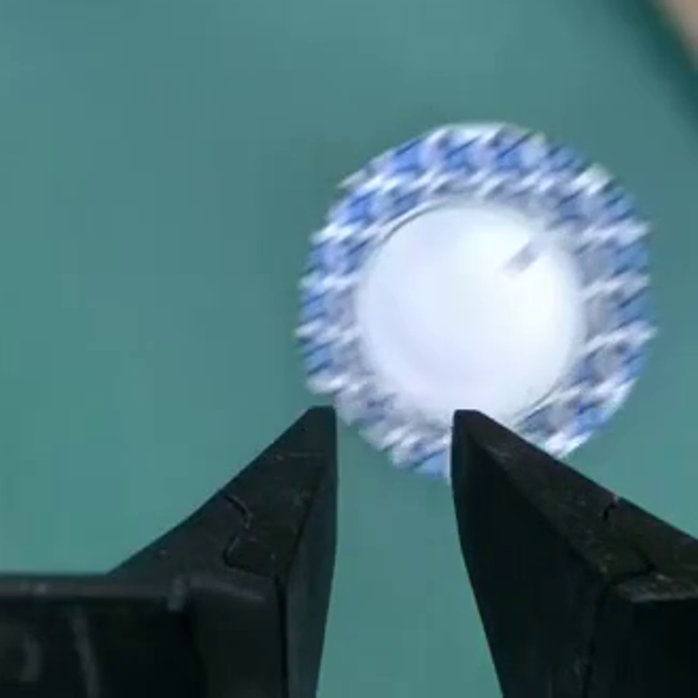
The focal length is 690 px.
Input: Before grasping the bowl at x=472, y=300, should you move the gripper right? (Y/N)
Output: Y
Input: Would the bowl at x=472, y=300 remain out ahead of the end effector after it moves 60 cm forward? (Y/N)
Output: N
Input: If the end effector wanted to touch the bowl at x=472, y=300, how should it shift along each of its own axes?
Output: right: 6.7 cm, down: 7.1 cm, forward: 27.4 cm
